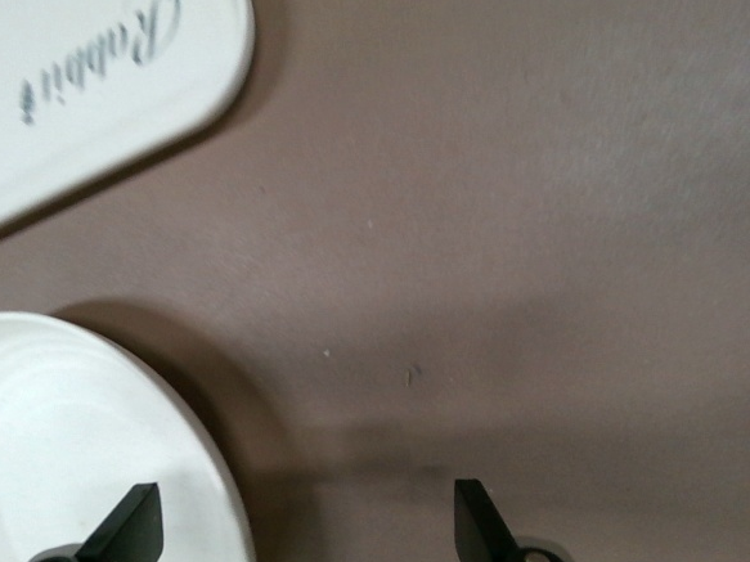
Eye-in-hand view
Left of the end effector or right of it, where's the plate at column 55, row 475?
left
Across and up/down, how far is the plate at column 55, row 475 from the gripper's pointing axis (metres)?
left 0.117 m, down 0.022 m
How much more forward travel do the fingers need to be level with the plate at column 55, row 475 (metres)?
0.057 m
